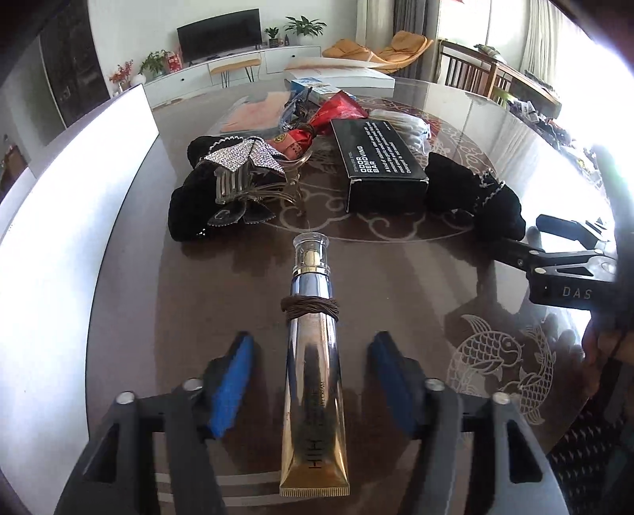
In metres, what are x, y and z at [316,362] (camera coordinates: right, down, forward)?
(0.002, 0.034, 0.086)

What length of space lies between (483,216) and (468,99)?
58.0 cm

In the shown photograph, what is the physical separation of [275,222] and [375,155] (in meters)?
0.090

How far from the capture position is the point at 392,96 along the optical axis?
349 millimetres

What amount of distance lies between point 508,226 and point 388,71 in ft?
7.283

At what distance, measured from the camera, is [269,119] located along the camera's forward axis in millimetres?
252

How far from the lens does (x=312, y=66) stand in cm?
37.7

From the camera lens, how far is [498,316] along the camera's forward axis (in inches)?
5.12

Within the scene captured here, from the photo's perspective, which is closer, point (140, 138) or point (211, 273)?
point (211, 273)

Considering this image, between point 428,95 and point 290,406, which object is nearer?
point 290,406

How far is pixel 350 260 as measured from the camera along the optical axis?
6.18 inches

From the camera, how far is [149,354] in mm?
124

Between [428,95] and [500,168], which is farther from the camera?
[428,95]

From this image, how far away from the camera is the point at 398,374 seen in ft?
0.275

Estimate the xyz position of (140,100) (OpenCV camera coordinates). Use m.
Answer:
(-0.245, -0.247, 0.217)

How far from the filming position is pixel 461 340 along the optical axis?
0.125 metres

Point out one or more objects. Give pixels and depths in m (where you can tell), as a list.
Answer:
- gold cream tube (313, 396): 0.078 m
- brown hair tie (311, 308)
- rhinestone hair clip (242, 166): 0.128 m

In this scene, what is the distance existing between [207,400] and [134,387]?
94mm
